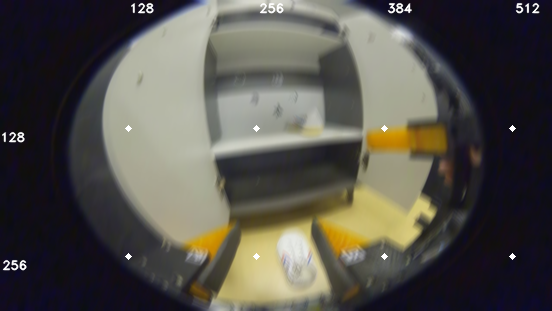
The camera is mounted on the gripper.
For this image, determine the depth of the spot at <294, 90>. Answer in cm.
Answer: Approx. 53.7cm.
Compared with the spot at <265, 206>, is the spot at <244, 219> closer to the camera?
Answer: No.
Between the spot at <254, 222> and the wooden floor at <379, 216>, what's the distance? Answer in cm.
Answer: Approx. 47.5cm.
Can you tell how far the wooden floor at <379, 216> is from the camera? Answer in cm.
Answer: Approx. 36.3cm.
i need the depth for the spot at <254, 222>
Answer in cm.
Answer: Approx. 44.2cm.
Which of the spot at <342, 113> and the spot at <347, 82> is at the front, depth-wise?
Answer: The spot at <347, 82>.
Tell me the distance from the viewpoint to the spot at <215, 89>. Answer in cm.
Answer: Approx. 44.1cm.
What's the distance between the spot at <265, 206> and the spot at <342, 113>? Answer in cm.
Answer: Approx. 47.4cm.
